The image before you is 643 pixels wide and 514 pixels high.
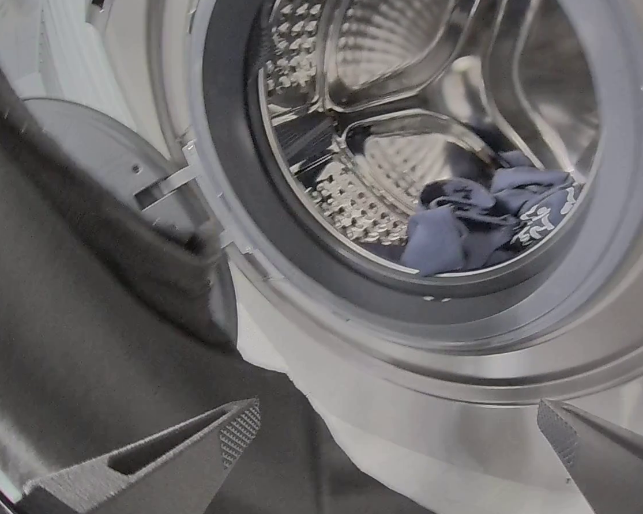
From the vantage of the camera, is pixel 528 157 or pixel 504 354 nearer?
pixel 504 354

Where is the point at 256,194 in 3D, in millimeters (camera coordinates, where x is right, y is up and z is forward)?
(-67, 63, 306)

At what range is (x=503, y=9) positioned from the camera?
0.810 feet

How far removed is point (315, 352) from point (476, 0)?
0.493 m

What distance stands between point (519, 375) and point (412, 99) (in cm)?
39.2

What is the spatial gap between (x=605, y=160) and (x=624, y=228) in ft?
0.113

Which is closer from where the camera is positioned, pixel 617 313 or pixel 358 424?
pixel 617 313

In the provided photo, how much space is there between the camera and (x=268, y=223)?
1.021 feet

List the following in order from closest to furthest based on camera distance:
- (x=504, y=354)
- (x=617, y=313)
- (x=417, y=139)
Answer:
(x=617, y=313) < (x=504, y=354) < (x=417, y=139)

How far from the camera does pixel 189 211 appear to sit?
30.4cm

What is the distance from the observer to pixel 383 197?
0.535 m

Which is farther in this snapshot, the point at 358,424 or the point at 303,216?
the point at 358,424

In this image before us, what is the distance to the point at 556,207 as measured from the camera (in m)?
0.284

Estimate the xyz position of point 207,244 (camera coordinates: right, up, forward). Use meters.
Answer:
(-0.121, 0.013, 0.318)

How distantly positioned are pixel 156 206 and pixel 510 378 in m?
0.354

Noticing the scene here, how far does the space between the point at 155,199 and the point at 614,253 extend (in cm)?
36.1

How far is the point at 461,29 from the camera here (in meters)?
0.291

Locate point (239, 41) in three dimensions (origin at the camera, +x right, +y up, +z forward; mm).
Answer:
(-76, 175, 217)

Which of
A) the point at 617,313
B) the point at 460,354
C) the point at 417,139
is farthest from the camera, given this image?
the point at 417,139

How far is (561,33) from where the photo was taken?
0.219 m

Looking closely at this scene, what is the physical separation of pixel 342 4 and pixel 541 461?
2.212ft

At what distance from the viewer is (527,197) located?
31.8cm

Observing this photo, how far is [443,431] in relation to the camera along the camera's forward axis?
31.4cm
